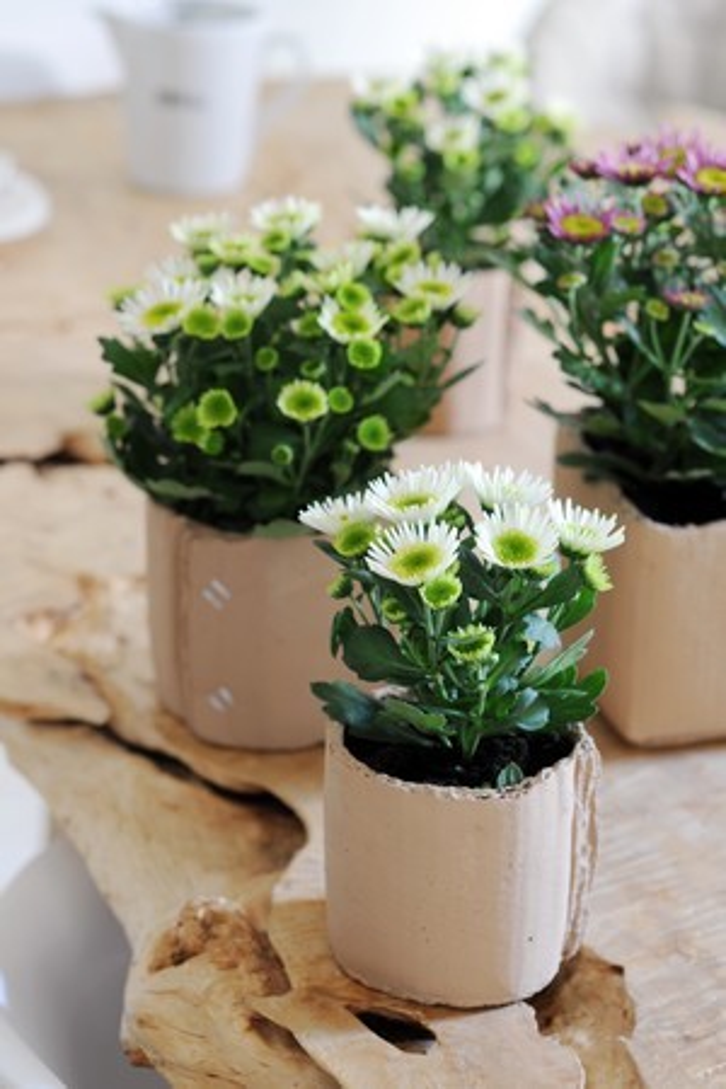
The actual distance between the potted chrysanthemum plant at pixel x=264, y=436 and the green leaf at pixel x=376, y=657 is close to 0.2 m.
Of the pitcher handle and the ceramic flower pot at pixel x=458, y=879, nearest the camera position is the ceramic flower pot.
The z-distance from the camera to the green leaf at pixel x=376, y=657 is 1.1 m.
